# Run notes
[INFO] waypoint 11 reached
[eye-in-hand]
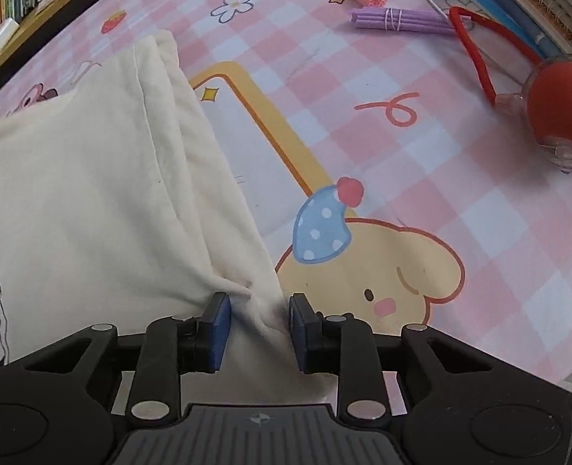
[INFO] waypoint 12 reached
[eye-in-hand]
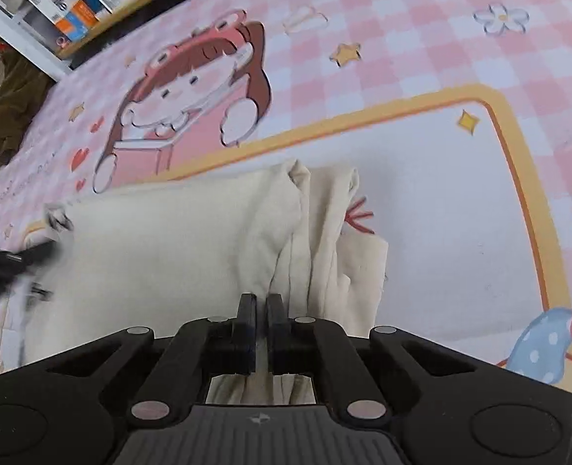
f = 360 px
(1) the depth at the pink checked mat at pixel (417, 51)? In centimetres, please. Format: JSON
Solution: {"answer_cm": 22.2}
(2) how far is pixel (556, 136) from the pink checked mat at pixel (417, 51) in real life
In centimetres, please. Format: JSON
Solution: {"answer_cm": 11.3}
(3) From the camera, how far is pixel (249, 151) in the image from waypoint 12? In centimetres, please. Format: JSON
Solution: {"answer_cm": 25.1}
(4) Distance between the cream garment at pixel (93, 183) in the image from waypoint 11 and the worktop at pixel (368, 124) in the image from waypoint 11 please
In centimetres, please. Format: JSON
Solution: {"answer_cm": 15.9}
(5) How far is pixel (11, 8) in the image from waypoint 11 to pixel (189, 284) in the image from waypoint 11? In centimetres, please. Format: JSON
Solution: {"answer_cm": 58.3}
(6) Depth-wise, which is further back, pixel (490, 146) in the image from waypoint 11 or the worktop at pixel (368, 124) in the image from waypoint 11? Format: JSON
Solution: {"answer": "worktop at pixel (368, 124) in the image from waypoint 11"}
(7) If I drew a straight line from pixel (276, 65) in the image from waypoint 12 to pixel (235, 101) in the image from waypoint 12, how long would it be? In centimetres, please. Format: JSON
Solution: {"answer_cm": 4.6}
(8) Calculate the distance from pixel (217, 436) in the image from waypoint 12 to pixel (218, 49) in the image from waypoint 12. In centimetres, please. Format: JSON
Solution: {"answer_cm": 36.0}
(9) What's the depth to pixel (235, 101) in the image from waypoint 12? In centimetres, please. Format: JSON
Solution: {"answer_cm": 28.2}
